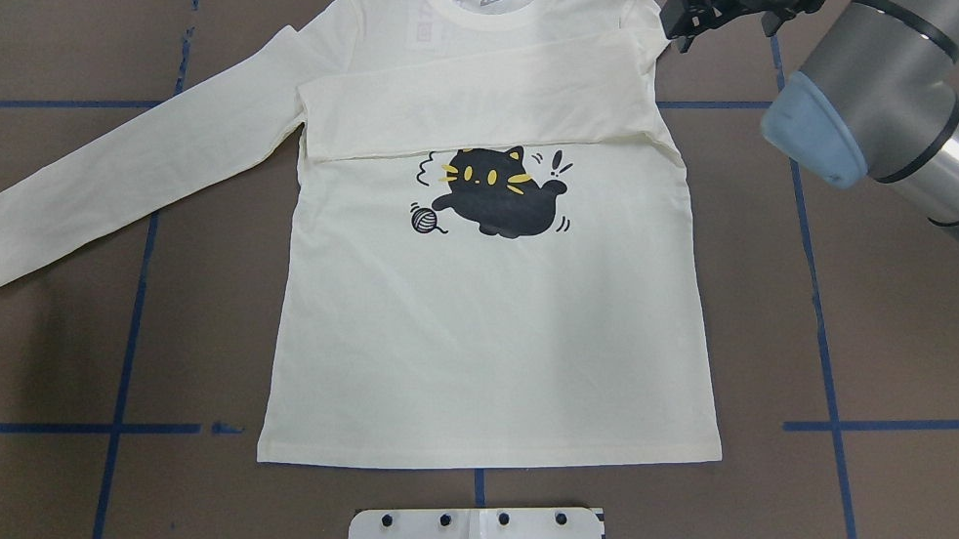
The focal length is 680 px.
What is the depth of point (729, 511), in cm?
73.2
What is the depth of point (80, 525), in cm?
71.3
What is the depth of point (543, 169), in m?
0.861
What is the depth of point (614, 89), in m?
0.894
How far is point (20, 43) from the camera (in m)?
0.929
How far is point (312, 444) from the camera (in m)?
0.744
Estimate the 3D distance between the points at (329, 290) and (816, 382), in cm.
57.4
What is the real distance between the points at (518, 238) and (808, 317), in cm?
35.3
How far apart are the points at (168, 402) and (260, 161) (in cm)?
29.8
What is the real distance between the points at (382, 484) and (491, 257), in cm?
27.8
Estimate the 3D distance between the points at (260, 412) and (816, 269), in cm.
66.9
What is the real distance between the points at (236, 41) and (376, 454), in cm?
57.1
